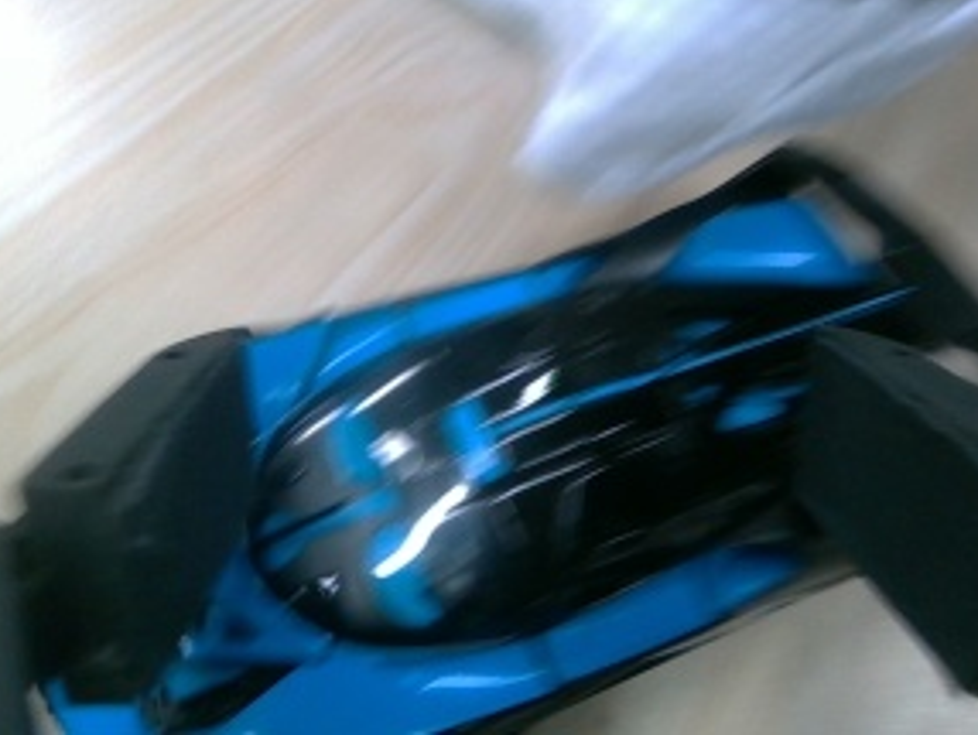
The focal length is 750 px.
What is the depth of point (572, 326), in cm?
10.9
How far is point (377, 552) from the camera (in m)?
0.095
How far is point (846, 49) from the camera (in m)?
0.088
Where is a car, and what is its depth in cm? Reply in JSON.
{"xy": [497, 514], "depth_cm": 9.4}
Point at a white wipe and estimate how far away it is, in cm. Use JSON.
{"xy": [719, 35], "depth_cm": 8.8}
